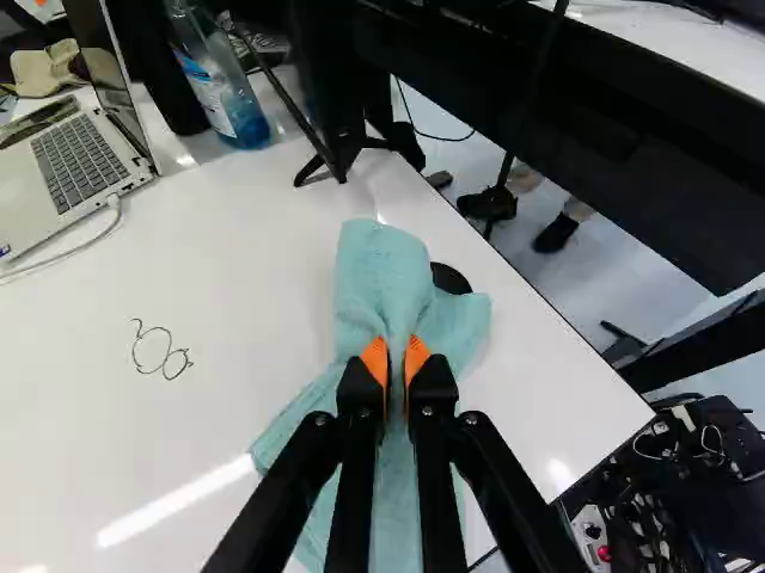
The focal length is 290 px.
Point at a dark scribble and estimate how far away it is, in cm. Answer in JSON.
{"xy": [170, 361], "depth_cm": 26.5}
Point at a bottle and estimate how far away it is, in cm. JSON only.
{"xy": [220, 81], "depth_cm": 35.8}
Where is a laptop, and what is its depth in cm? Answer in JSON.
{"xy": [81, 164], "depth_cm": 41.4}
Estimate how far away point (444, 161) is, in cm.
160.0
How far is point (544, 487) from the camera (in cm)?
20.5
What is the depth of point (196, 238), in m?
0.34
